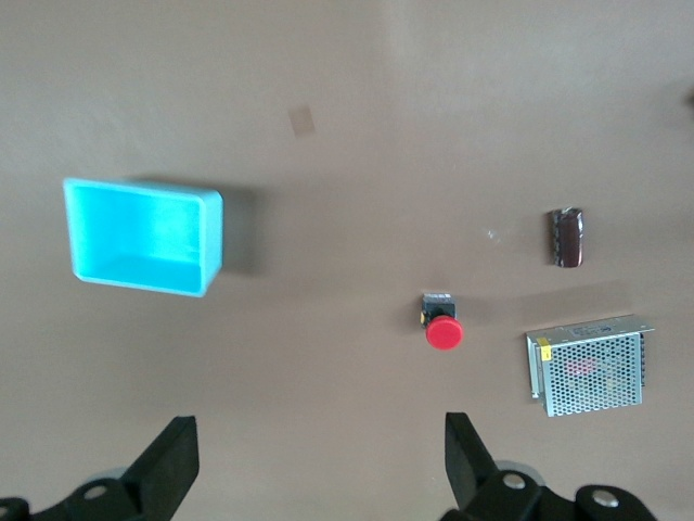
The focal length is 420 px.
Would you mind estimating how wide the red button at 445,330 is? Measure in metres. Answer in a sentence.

The width of the red button at 445,330 is 0.038 m.

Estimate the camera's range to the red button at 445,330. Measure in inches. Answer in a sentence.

The z-distance from the camera to the red button at 445,330 is 17.2 in.

